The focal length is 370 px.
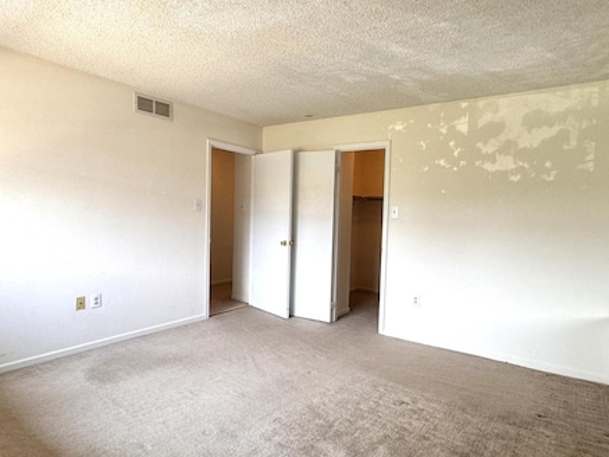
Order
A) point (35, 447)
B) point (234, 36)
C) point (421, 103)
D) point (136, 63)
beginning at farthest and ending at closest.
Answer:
1. point (421, 103)
2. point (136, 63)
3. point (234, 36)
4. point (35, 447)

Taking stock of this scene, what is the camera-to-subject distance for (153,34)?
95.4 inches

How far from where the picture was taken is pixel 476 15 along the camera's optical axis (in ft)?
6.44

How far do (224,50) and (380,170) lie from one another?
3.92 m

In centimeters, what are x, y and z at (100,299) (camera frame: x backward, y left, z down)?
(-342, 181, 64)

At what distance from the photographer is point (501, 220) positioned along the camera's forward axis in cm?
317

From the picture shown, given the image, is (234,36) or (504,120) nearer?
(234,36)

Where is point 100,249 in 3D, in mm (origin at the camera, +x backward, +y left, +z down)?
(-3403, 1794, 188)

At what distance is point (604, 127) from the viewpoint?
2720 millimetres

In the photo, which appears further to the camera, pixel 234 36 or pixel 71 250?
pixel 71 250

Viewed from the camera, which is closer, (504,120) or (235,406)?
(235,406)

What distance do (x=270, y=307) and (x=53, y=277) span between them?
225 centimetres

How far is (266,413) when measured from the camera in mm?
2304

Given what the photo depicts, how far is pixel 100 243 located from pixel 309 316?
7.55 ft

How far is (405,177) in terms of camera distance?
3716 millimetres

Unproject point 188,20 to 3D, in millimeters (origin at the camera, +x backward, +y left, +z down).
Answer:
(-2211, 667, -1218)

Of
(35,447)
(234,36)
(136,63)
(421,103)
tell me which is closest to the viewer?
(35,447)

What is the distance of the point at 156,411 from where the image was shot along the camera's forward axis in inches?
92.0

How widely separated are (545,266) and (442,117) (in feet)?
5.40

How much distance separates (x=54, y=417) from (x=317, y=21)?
2797mm

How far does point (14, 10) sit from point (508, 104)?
3576mm

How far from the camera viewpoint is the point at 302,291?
4.47 meters

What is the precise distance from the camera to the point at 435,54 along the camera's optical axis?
2466 mm
